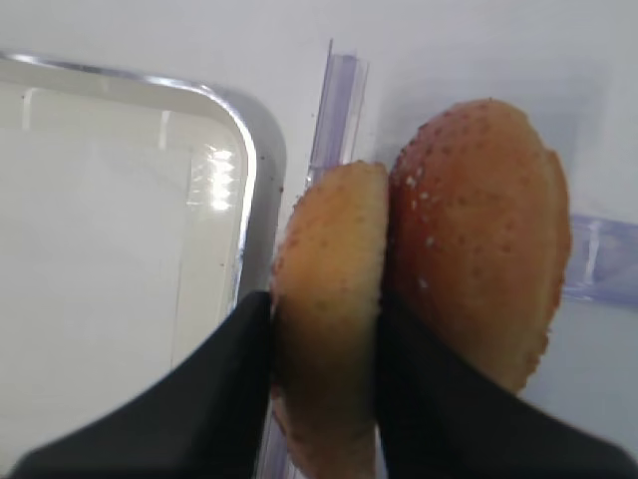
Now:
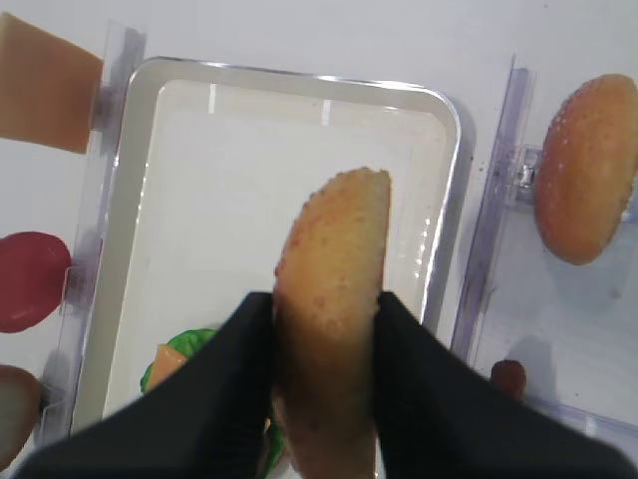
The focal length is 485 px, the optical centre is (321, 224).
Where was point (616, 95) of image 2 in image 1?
[498, 151]
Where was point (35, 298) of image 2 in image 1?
out of view
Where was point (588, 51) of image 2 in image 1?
[438, 29]
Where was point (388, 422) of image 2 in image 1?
on the gripper
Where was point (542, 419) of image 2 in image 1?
on the gripper
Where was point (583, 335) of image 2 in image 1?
hidden
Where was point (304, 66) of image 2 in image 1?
out of view
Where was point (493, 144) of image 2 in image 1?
[311, 169]
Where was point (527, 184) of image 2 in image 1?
hidden
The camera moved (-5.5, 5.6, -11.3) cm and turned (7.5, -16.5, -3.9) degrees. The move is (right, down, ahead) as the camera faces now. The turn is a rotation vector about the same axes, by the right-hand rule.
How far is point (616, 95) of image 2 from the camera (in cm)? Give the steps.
In image 1: (498, 151)
Lens distortion: small
With the camera's turn undone = (498, 151) rotated by (-7.5, 16.5, 3.9) degrees = (681, 228)
Disparity in y = 228 − 95 = 133 px
Pixels from centre = 228 − 224 = 4 px
Depth = (focal length × move down − pixels from centre × move ahead) / disparity = (485 × 5.6 − 4 × (-11.3)) / 133 = (2716 − (-45.2)) / 133 = 2761.2 / 133 = 20.8 cm
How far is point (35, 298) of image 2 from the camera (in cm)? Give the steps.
In image 1: out of view, so can't triangulate
Depth ≈ 38.5 cm
